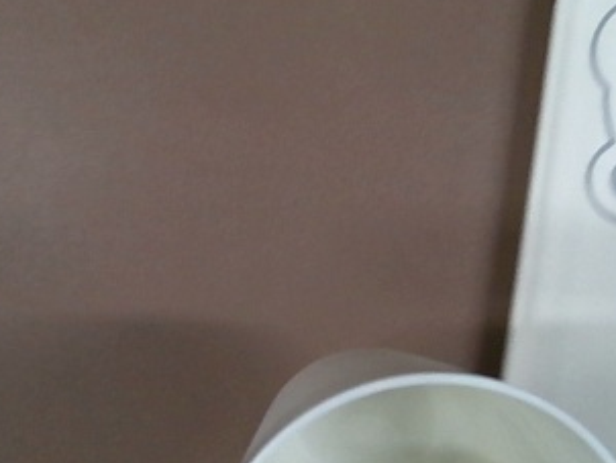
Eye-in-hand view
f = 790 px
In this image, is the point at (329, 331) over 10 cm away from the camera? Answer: Yep
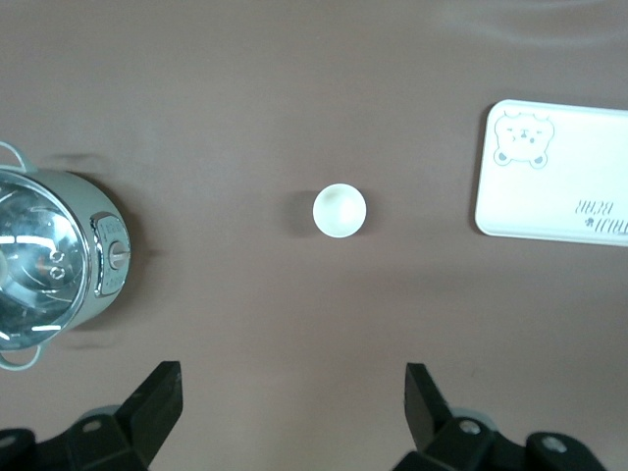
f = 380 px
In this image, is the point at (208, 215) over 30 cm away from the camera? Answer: Yep
